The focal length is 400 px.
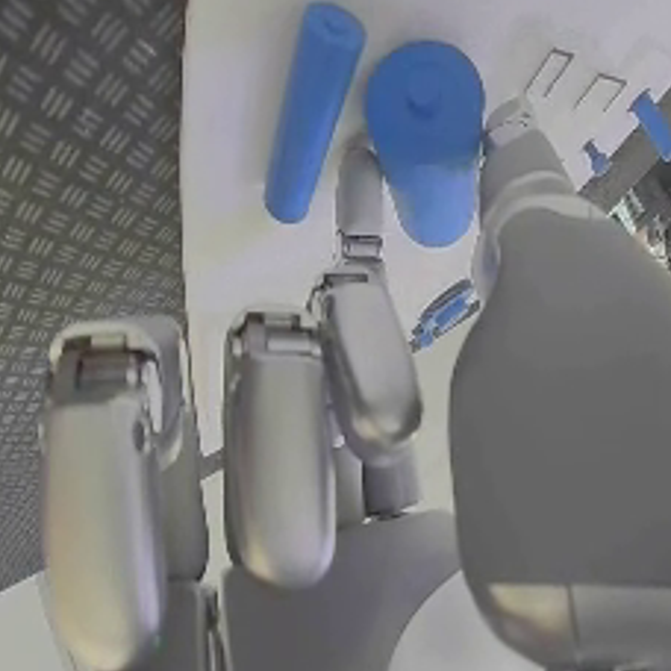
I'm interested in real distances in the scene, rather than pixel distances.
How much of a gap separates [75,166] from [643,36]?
0.258 metres

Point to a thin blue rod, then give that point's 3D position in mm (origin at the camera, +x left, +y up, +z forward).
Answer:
(313, 107), at (6, 41, 84)

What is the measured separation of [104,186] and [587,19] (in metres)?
0.180

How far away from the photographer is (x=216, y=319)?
17.4cm

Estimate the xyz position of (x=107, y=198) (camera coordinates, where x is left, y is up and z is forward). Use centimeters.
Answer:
(6.3, 2.7, 9.8)

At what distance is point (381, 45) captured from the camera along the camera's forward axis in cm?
9.7

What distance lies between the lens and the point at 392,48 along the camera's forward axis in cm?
9.9

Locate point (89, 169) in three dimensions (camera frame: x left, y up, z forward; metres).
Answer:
(0.063, 0.031, 0.088)

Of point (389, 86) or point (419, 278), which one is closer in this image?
point (389, 86)

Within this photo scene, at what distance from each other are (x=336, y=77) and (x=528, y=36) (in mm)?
89

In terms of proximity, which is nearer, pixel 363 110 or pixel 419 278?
pixel 363 110

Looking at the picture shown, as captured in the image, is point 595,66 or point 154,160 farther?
point 595,66

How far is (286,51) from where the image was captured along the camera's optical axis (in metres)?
0.087

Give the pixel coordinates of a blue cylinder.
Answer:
(428, 139)

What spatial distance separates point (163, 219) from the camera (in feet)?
0.380

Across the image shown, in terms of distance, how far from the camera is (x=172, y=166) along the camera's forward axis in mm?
102

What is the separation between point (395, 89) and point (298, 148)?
32mm

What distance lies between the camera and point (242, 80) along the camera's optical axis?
88 millimetres

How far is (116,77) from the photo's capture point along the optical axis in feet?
0.241
